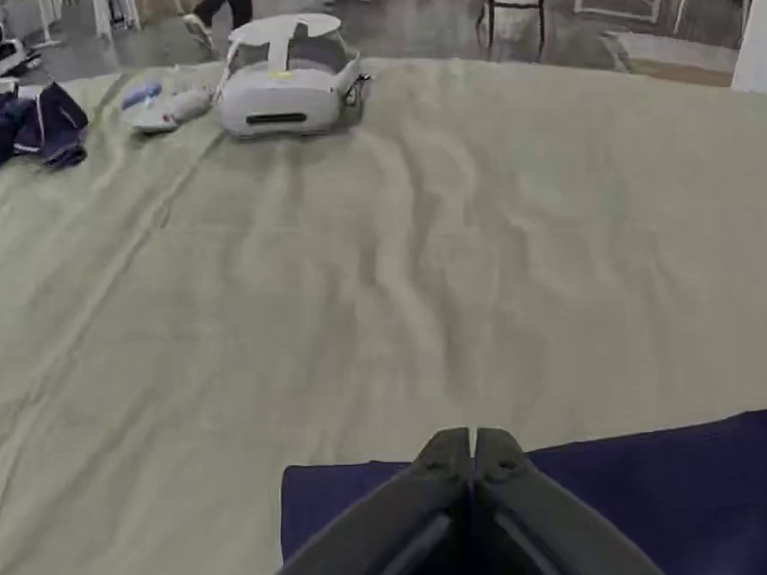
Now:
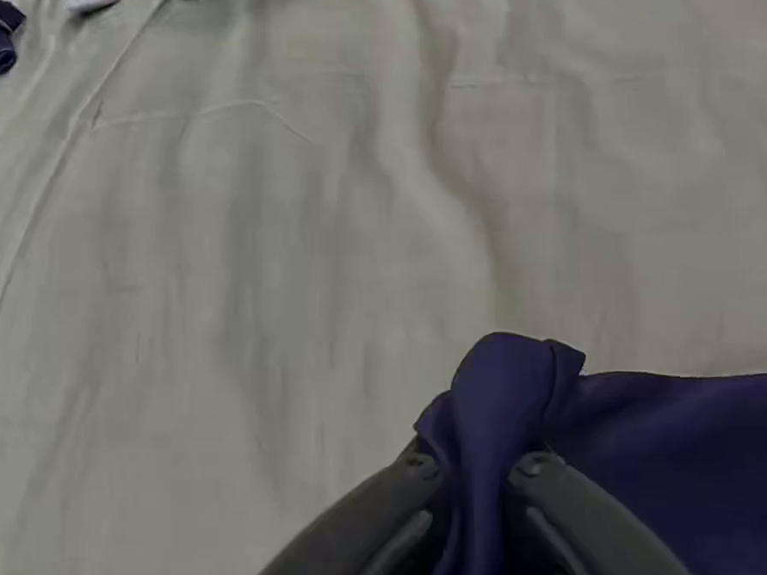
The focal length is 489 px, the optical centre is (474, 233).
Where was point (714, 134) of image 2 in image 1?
[621, 271]
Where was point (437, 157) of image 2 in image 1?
[418, 281]
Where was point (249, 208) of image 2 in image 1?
[286, 302]
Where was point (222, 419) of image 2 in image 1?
[257, 429]
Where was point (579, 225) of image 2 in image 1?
[511, 329]
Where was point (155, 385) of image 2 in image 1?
[209, 405]
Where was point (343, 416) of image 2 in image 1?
[341, 432]
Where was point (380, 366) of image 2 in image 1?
[369, 404]
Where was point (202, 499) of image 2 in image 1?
[235, 479]
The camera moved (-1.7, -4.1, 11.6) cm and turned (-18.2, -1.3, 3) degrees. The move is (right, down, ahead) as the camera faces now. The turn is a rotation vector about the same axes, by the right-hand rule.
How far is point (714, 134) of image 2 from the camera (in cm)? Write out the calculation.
In image 1: (621, 271)
Lens distortion: too large to triangulate
Estimated depth ≈ 28.0 cm
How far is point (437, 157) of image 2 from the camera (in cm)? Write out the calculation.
In image 1: (418, 281)
Lens distortion: small
Without the rotation = (418, 281) rotated by (18.2, 1.3, -3) degrees = (427, 127)
Disparity in y = 127 - 157 = -30 px
Pixels from centre = 127 - 233 = -106 px
Depth = (focal length · move down - pixels from centre · move ahead) / disparity = (489 · (-4.1) - (-106) · 11.6) / (-30) = (-2004.9 - (-1229.6)) / (-30) = -775.3 / (-30) = 25.8 cm
